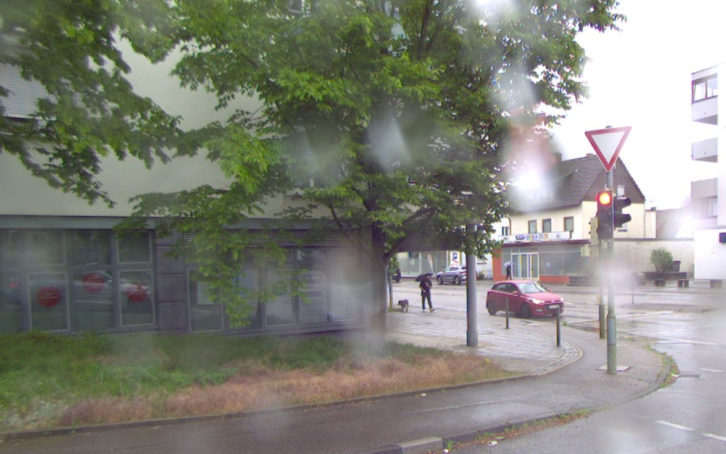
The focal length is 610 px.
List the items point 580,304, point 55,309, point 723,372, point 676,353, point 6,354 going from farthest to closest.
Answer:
point 580,304 → point 676,353 → point 55,309 → point 723,372 → point 6,354

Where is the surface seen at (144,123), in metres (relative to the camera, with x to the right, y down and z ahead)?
(-2.41, -1.09, 7.34)

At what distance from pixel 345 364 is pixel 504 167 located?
13.8ft

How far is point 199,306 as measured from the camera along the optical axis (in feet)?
40.5

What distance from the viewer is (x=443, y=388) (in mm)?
7960

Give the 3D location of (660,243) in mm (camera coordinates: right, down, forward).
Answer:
(25158, 1171, 48854)

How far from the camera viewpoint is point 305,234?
414 inches

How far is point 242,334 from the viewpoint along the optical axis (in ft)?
36.4

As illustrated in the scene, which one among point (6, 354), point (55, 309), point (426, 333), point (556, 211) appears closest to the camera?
point (6, 354)

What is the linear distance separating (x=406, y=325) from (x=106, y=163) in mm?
10247

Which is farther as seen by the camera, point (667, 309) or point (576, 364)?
point (667, 309)

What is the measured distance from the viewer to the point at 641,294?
2921 centimetres

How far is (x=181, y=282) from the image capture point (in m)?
12.0

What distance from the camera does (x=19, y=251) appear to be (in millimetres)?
10942

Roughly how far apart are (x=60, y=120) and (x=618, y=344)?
12.1 meters

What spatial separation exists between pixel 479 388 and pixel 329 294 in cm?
574

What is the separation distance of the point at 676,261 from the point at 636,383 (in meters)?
46.3

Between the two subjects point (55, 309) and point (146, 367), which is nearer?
point (146, 367)

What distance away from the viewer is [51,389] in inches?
259

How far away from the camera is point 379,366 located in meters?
8.32

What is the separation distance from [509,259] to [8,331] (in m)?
48.0

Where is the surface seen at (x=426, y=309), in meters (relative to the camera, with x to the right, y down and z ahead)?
(2.78, 3.41, 25.93)

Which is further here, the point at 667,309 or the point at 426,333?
the point at 667,309
